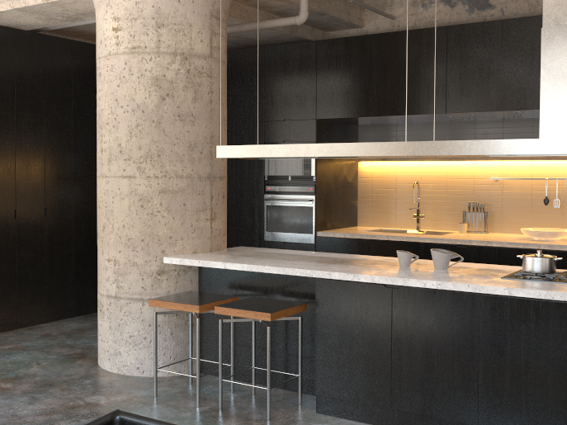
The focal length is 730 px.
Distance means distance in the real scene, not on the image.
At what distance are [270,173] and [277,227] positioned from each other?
0.61 metres

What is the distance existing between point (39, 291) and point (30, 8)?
9.52ft

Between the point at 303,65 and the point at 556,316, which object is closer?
the point at 556,316

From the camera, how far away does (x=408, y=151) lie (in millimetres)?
4655

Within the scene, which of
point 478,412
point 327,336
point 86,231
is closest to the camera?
point 478,412

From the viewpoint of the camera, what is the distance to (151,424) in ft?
8.21

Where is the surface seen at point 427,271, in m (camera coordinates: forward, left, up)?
(4.82, -0.94, -0.38)

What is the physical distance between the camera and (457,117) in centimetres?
764

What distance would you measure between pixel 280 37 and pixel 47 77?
2.66 m

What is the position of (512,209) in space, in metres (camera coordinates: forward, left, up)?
(7.84, -2.43, 0.04)

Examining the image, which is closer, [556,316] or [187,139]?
[556,316]

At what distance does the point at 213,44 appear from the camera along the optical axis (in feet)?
19.0

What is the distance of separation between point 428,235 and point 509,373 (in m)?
3.49

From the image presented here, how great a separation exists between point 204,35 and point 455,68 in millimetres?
2649

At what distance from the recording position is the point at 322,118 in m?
7.87

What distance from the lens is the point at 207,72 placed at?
5759mm

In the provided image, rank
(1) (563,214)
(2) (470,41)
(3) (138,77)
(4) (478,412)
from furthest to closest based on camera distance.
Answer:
1. (1) (563,214)
2. (2) (470,41)
3. (3) (138,77)
4. (4) (478,412)

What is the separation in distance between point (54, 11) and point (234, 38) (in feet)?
8.36

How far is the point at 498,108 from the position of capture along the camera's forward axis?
22.5 feet

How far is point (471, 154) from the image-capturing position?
14.6ft

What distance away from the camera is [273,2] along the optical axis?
739 centimetres

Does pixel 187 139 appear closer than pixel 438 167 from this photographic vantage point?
Yes

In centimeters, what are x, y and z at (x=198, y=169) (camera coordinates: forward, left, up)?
(573, 67, 34)
